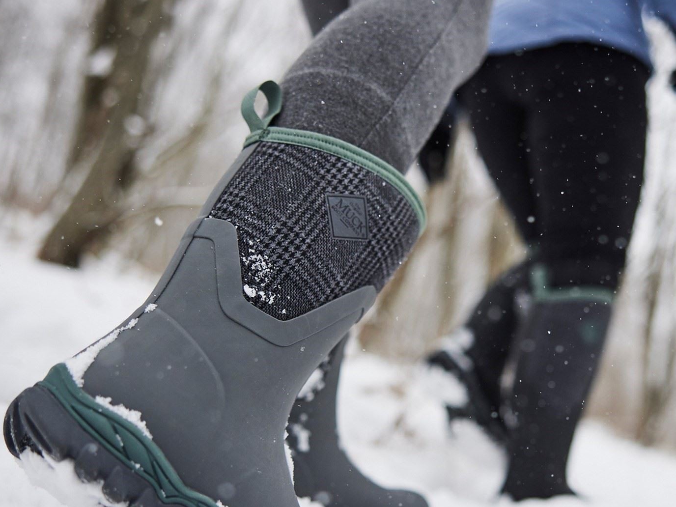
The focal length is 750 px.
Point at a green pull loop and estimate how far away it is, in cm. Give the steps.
Location: (271, 105)
Edges: (249, 129), (274, 82)
Size in the image = sqrt((274 - 249)**2 + (129 - 82)**2) = 53 px
Physical size ~ 4.0 cm
Depth = focal length * physical size / size in the image = 750 * 4.0 / 53 = 56.6 cm
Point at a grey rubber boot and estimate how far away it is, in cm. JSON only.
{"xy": [228, 353], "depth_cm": 51.0}
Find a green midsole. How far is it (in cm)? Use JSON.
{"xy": [154, 469], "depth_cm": 47.8}
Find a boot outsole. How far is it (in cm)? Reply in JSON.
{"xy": [127, 475], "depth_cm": 46.7}
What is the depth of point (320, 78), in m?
0.551
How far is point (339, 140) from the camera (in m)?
0.534
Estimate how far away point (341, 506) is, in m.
0.705
